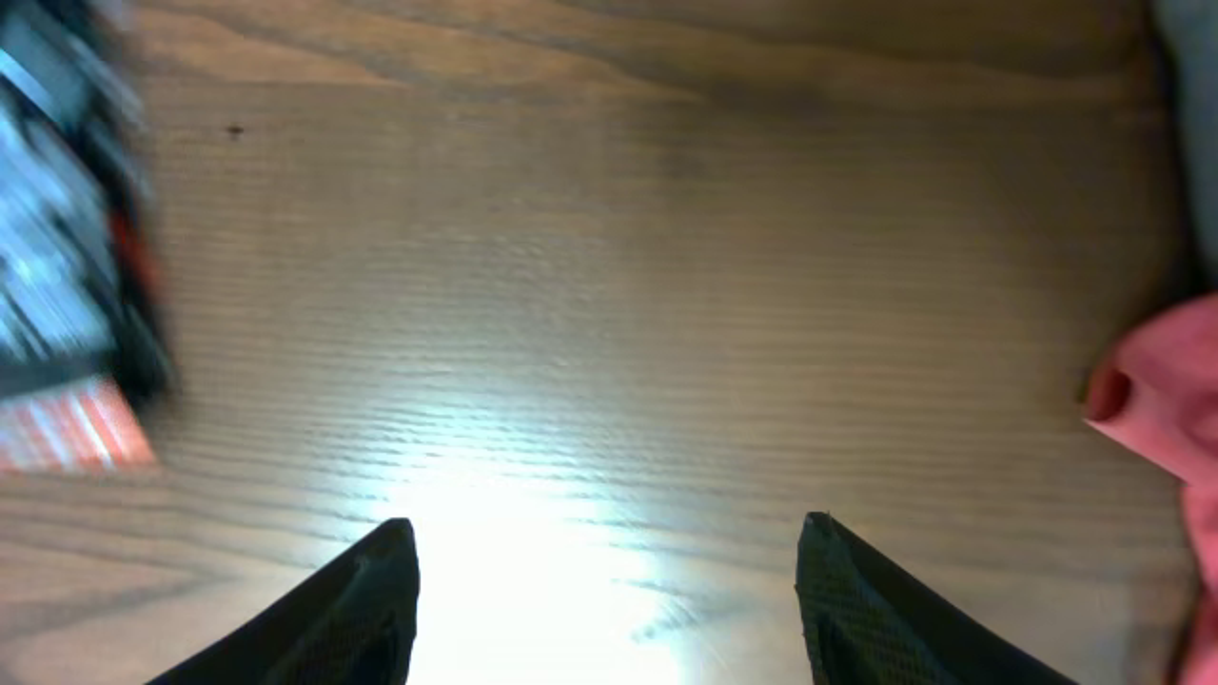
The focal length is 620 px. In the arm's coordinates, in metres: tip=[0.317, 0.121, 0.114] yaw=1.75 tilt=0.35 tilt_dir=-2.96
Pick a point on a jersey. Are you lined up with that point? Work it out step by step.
Jersey: at (56, 286)
Going straight down, the gripper lands at: (605, 412)
Error right in the picture ≈ -0.193 m
Error up in the picture ≈ 0.044 m
Picture right, in the arm's axes = (cos(yaw), sin(yaw)) = (cos(1.75), sin(1.75)) = (-0.178, 0.984)
Picture up, in the arm's axes = (-sin(yaw), cos(yaw)) = (-0.984, -0.178)
Move = error right × picture right + error up × picture up = -0.193 × (-0.178, 0.984) + 0.044 × (-0.984, -0.178) = (-0.009, -0.198) m
Target = tip + move = (0.317, 0.121) + (-0.009, -0.198) = (0.308, -0.077) m
Length of the move = √((-0.009)² + (-0.198)²) = 0.198 m
Lined up (within 0.02 m)? 0.198 ≥ 0.02, so no
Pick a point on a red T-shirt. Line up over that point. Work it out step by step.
Red T-shirt: at (1163, 411)
Going straight down, the gripper lands at: (605, 412)
Error right in the picture ≈ 0.192 m
Error up in the picture ≈ 0.003 m
Picture right, in the arm's axes = (cos(yaw), sin(yaw)) = (cos(1.75), sin(1.75)) = (-0.178, 0.984)
Picture up, in the arm's axes = (-sin(yaw), cos(yaw)) = (-0.984, -0.178)
Move = error right × picture right + error up × picture up = 0.192 × (-0.178, 0.984) + 0.003 × (-0.984, -0.178) = (-0.037, 0.188) m
Target = tip + move = (0.317, 0.121) + (-0.037, 0.188) = (0.280, 0.309) m
Length of the move = √((-0.037)² + 0.188²) = 0.192 m
Lined up before the move (within 0.02 m)? 0.192 ≥ 0.02, so no
